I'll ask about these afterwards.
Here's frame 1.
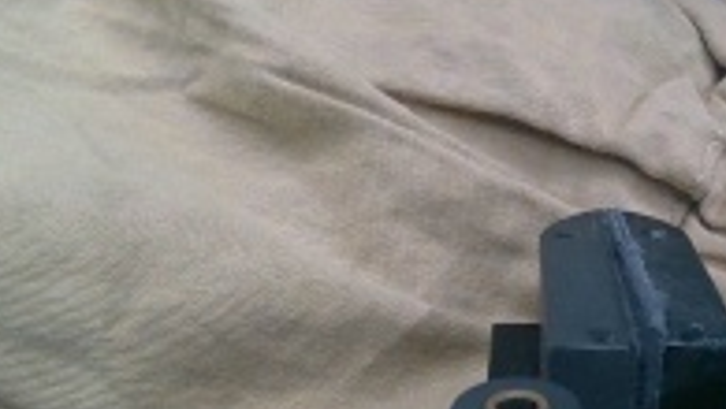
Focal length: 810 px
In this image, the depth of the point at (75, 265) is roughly 10 centimeters.
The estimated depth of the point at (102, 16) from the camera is 14 centimeters.
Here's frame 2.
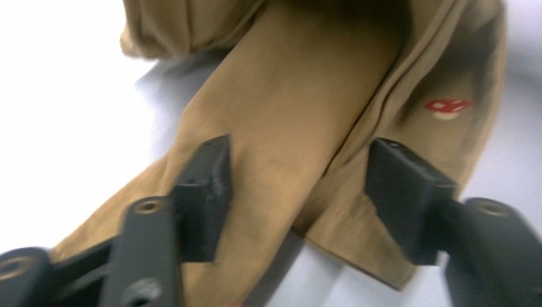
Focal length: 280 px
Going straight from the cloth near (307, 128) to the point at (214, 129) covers 4 centimeters.
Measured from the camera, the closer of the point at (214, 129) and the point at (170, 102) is the point at (214, 129).
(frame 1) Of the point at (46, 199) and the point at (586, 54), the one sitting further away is the point at (586, 54).
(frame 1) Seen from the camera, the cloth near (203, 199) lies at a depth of 11 centimeters.
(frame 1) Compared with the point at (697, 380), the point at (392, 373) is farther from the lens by 3 centimeters.
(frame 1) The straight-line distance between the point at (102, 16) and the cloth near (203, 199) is 4 centimeters.
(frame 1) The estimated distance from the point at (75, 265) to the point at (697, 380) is 7 centimeters.
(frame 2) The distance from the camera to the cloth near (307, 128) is 14 centimeters.
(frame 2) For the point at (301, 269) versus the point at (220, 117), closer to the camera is the point at (301, 269).
